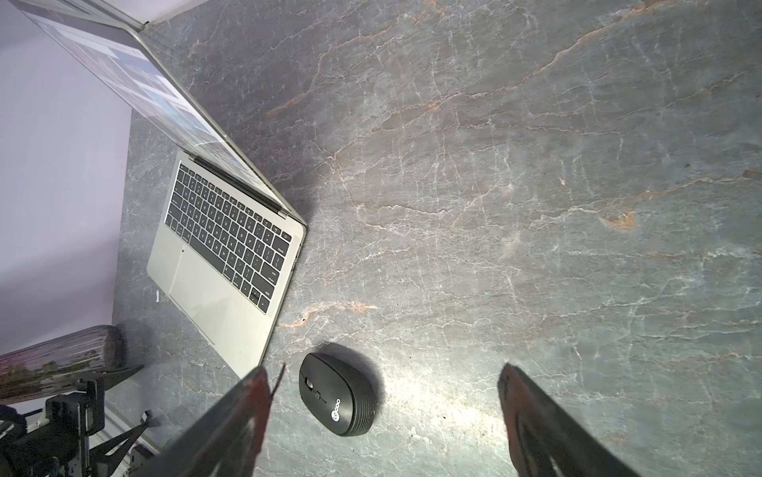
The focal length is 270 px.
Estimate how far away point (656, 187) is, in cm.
19.1
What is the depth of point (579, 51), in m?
0.216
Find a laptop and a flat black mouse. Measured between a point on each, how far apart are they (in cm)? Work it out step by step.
Laptop: at (223, 256), depth ≈ 38.6 cm
Flat black mouse: at (338, 394), depth ≈ 26.4 cm
Difference in the image plane ≈ 22.0 cm
Depth difference = 38.6 - 26.4 = 12.2 cm
Distance = √(difference in the image plane² + depth difference²) = √(22.0² + 12.2²) = 25.2 cm
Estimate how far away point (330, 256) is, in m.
0.310
